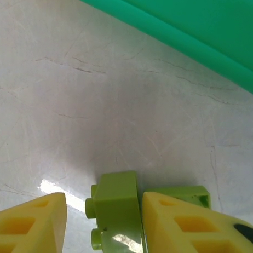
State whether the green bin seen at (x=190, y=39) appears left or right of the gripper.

right

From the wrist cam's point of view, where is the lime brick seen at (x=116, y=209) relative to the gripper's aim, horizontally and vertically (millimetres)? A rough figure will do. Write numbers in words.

right six millimetres / down four millimetres

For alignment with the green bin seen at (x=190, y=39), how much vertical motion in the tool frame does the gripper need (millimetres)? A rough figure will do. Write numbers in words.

up sixty-five millimetres

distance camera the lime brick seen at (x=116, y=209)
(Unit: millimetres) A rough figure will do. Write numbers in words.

ninety-five millimetres

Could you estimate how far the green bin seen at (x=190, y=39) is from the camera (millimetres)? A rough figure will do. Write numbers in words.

seventy-eight millimetres

